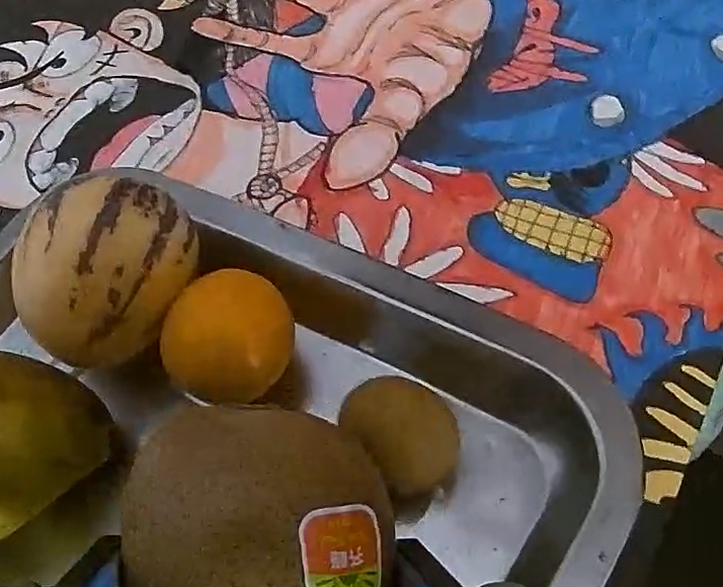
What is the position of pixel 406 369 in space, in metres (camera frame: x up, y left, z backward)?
(-0.019, -0.012, -0.194)

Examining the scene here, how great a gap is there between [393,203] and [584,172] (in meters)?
0.061

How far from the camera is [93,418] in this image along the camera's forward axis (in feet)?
0.578

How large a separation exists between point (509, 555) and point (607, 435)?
3.6cm

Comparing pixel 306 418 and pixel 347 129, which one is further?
pixel 347 129

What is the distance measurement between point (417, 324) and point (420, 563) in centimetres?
8.6

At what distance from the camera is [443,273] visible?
215 mm

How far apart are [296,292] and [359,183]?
0.050 m

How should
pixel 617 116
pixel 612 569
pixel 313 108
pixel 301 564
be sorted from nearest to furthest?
pixel 301 564 → pixel 612 569 → pixel 617 116 → pixel 313 108

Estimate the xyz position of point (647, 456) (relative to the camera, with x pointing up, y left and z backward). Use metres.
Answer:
(-0.040, -0.074, -0.180)

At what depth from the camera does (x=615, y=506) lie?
15.8cm

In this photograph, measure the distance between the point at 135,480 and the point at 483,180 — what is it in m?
0.149

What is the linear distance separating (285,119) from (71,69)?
0.329ft

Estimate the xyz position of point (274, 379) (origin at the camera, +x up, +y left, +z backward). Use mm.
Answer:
(-21, 21, -184)

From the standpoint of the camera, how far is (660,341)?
197mm

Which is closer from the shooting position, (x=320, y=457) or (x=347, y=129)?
(x=320, y=457)

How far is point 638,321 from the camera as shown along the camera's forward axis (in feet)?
0.660

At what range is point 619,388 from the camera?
0.192m

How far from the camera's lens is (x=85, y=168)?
0.833 feet

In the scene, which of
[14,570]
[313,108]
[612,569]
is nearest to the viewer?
[612,569]

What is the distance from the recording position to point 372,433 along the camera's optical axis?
0.166m

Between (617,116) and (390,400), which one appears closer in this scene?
(390,400)

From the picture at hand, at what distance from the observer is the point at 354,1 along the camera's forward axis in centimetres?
27.9
